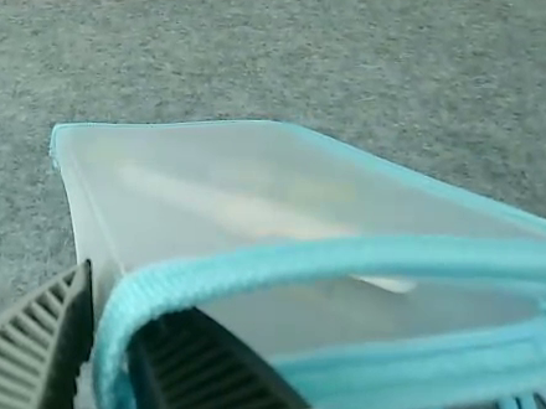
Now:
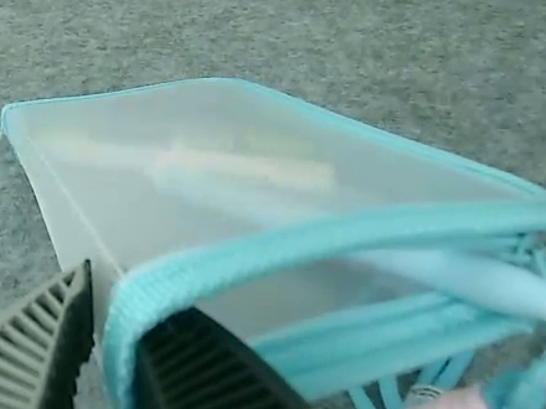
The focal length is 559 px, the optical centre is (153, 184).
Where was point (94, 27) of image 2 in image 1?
[171, 52]
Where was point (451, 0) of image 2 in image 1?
[529, 58]
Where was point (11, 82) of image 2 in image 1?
[88, 98]
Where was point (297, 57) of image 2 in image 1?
[369, 100]
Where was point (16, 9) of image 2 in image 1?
[97, 27]
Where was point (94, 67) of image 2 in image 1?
[169, 91]
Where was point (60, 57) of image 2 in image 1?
[136, 78]
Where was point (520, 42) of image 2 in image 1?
out of view
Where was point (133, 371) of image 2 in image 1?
on the gripper
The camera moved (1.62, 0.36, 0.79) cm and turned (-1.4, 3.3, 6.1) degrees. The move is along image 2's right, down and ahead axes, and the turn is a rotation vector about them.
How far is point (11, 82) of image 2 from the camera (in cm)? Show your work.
In image 1: (88, 98)
Lens distortion: small
With the camera's turn undone = (88, 98) rotated by (1.4, -3.3, -6.1) degrees = (45, 92)
Disparity in x = 45 − 11 = 34 px
Pixels from centre = 45 − 153 = -108 px
Depth = (focal length × move right − pixels from centre × move ahead) / disparity = (559 × 1.62 − (-108) × 0.79) / 34 = (905.58 − (-85.32)) / 34 = 990.9 / 34 = 29.1 cm
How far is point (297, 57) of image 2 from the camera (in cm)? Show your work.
In image 1: (369, 100)
Lens distortion: small
With the camera's turn undone = (369, 100) rotated by (1.4, -3.3, -6.1) degrees = (323, 67)
Disparity in x = 323 − 297 = 26 px
Pixels from centre = 323 − 153 = 170 px
Depth = (focal length × move right − pixels from centre × move ahead) / disparity = (559 × 1.62 − 170 × 0.79) / 26 = (905.58 − 134.3) / 26 = 771.28 / 26 = 29.7 cm
